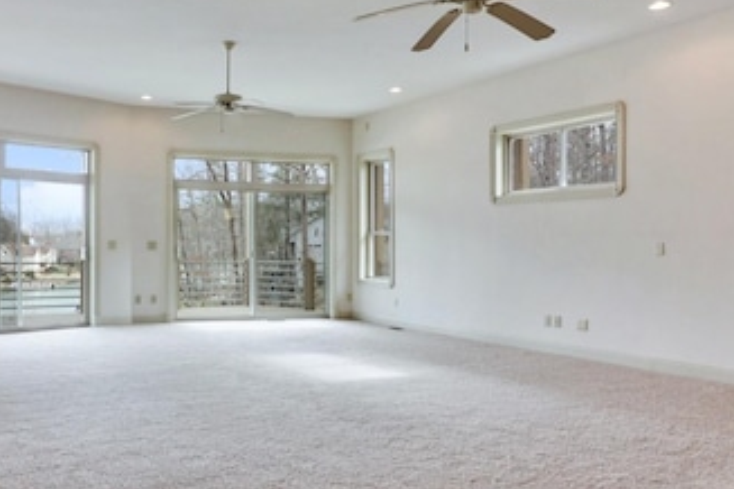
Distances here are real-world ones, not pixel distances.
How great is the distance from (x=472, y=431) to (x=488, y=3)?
2509 millimetres

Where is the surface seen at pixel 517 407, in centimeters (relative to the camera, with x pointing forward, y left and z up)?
(488, -100, -111)

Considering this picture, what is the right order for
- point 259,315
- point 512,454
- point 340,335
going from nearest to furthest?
1. point 512,454
2. point 340,335
3. point 259,315

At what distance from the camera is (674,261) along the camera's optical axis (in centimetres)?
647

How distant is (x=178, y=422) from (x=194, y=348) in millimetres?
3141

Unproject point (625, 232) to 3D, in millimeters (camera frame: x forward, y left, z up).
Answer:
(6895, -2384, 112)

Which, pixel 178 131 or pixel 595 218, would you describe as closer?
pixel 595 218

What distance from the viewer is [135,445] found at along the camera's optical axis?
3.64 m

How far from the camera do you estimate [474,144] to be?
8540 millimetres

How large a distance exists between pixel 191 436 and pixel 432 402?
179 centimetres

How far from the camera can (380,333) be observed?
352 inches

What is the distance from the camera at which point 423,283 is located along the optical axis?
933 centimetres

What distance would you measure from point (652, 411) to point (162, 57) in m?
5.37

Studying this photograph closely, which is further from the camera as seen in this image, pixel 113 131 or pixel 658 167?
pixel 113 131

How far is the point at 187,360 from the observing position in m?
6.48

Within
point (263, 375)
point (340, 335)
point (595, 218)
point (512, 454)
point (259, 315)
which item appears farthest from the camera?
point (259, 315)

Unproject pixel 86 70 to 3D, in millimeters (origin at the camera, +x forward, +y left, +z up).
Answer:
(7385, 3106, 1918)

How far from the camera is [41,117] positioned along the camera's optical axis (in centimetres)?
833

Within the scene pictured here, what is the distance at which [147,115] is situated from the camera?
9367mm

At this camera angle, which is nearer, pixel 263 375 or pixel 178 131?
pixel 263 375

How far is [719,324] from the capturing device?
6.13 meters

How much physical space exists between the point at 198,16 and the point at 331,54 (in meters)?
1.67

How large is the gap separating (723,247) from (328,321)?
541cm
